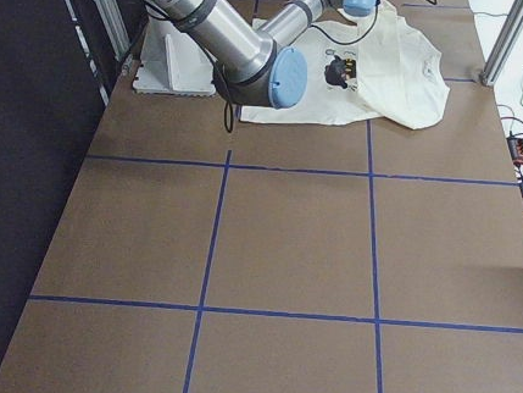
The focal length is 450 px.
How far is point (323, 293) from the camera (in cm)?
104.4
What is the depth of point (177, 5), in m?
0.694
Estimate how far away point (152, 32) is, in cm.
136.1
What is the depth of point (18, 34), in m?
0.980
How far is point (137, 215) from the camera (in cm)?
116.3
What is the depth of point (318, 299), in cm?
103.5
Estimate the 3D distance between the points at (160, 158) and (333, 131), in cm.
50.5
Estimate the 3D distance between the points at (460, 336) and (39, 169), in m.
1.064
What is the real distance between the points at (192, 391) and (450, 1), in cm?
158.6
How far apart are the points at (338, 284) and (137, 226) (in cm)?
52.6
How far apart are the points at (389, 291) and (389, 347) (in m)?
0.127
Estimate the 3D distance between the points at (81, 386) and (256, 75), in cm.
72.5
